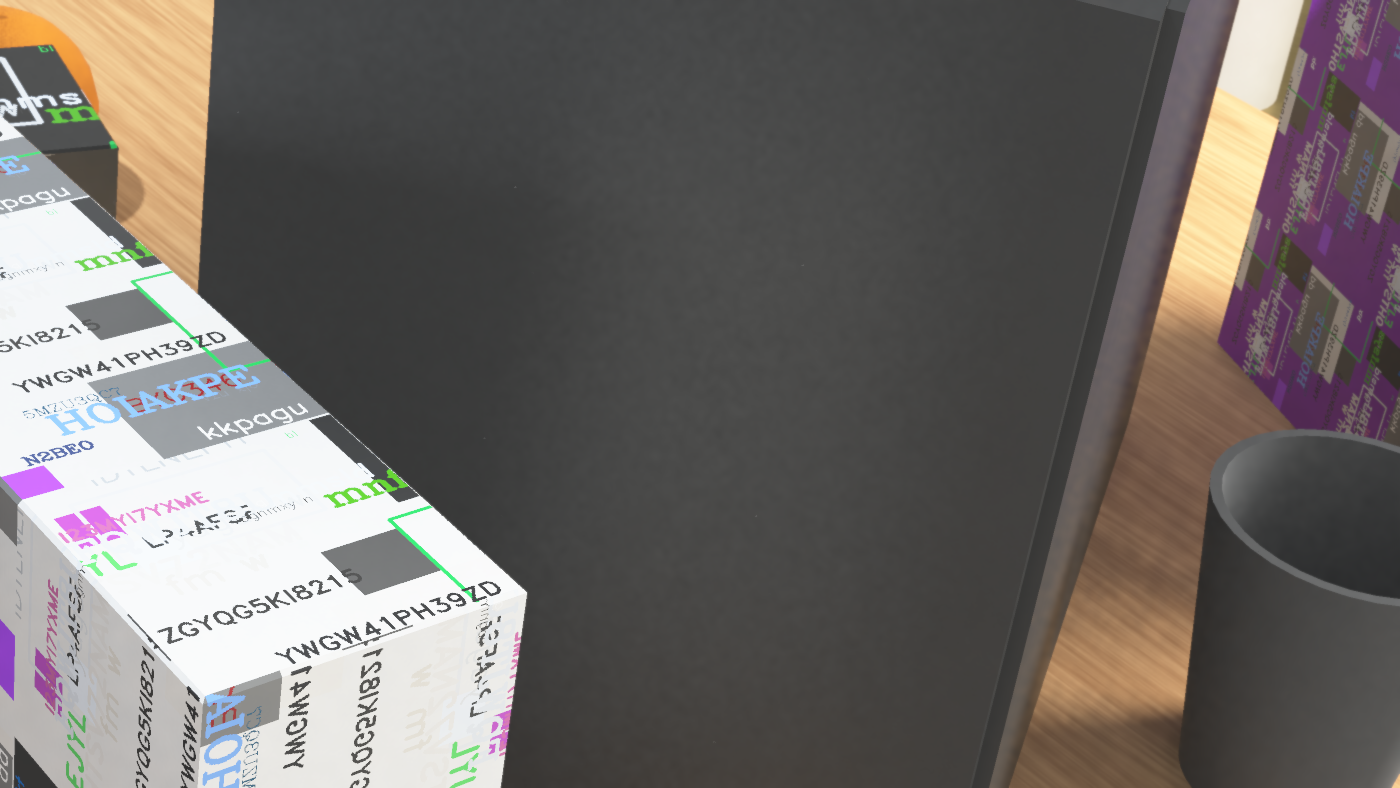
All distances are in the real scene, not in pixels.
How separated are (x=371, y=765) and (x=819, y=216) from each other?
14.0cm

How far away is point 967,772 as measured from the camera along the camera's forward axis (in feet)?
1.892

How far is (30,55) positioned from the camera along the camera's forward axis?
799 mm

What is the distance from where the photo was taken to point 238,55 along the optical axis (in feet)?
1.789

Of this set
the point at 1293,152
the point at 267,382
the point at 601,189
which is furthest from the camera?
the point at 1293,152

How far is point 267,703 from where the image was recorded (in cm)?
42.8

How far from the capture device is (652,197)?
1.752 ft

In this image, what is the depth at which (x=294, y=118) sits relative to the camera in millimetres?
548

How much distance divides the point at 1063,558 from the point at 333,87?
0.206 m

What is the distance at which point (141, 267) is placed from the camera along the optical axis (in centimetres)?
52.1

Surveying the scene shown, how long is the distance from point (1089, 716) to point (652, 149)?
271 millimetres

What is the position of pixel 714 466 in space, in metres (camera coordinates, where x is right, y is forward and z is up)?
(0.003, 0.559, -0.014)

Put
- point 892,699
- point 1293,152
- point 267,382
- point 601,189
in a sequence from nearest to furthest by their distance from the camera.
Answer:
1. point 267,382
2. point 601,189
3. point 892,699
4. point 1293,152

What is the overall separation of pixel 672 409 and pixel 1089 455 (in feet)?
0.380

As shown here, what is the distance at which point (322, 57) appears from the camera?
1.772 feet

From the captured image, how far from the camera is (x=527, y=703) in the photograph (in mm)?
601

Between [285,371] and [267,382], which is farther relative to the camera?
[285,371]

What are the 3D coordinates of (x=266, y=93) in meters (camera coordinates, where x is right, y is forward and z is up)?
(-0.084, 0.547, 0.058)

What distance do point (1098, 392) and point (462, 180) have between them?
0.451 ft

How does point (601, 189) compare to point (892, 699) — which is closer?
point (601, 189)

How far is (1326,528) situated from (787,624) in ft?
0.692

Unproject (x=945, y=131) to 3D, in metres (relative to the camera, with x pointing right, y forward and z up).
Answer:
(0.044, 0.510, 0.047)

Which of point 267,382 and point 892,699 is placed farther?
point 892,699
